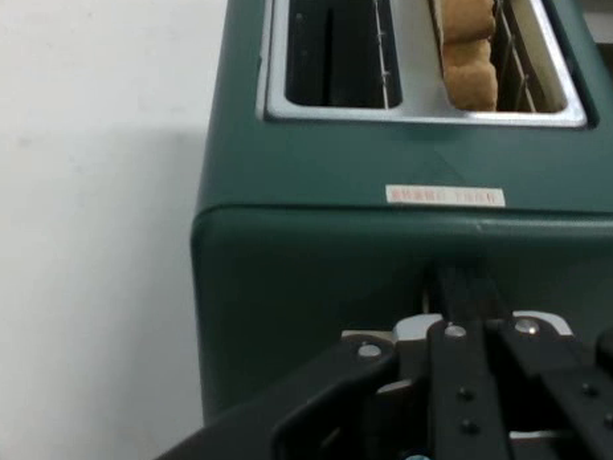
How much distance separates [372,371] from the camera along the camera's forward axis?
0.141 m

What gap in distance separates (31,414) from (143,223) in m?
0.119

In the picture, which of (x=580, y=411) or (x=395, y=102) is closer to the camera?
(x=580, y=411)

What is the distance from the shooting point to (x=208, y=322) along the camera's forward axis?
222mm

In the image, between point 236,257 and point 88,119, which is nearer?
point 236,257

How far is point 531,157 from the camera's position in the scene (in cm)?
22.0

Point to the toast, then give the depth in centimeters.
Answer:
[458,4], 22.5 centimeters

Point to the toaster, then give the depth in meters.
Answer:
(434, 162), 0.218 meters

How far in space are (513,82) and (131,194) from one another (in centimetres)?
23.8

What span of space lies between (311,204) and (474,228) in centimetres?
4.2

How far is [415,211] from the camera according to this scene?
20.4 cm

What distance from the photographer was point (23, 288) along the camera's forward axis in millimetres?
396

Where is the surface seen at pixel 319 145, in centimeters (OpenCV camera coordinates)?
(0.4, -2.4, 22.2)

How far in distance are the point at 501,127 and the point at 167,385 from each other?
19.9 centimetres

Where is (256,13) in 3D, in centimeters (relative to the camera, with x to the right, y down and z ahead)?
(-1.7, -7.3, 27.0)

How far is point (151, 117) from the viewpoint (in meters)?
0.494

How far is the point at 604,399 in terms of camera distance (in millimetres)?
121

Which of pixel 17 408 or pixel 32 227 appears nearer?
pixel 17 408

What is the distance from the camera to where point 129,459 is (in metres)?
0.334
